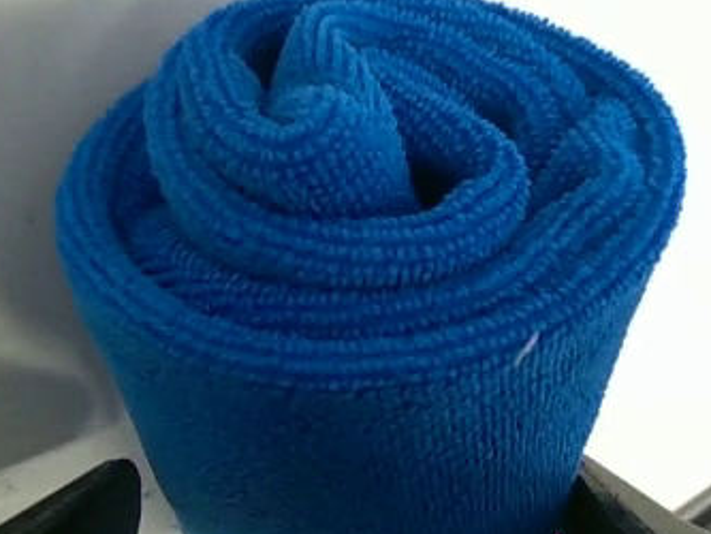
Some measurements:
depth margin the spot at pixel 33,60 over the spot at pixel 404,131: 2.1 cm
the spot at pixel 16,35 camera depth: 11.3 cm
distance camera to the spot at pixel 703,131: 26.4 cm
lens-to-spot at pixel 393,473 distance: 9.3 cm
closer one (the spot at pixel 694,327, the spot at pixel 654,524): the spot at pixel 654,524
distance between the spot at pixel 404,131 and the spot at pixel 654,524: 6.0 cm
